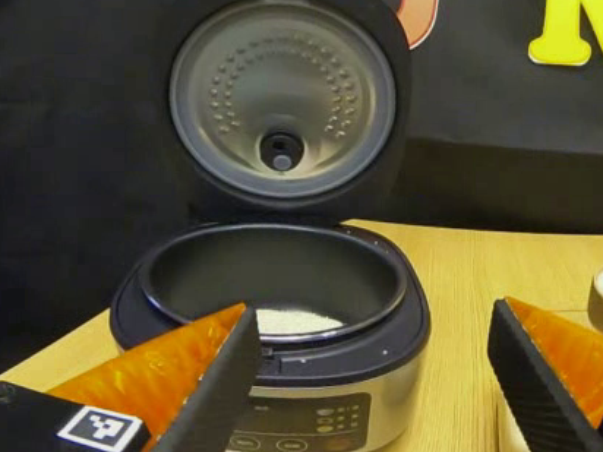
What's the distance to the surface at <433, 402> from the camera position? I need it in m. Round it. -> Somewhere near 0.37 metres.
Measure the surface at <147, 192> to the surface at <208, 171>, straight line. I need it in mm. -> About 693 millimetres.
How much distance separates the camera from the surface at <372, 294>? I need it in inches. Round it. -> The depth is 14 inches.
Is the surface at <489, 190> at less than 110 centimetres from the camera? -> yes
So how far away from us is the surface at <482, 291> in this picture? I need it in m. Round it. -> Roughly 0.58 metres from the viewpoint.
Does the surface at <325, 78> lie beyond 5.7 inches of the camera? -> yes
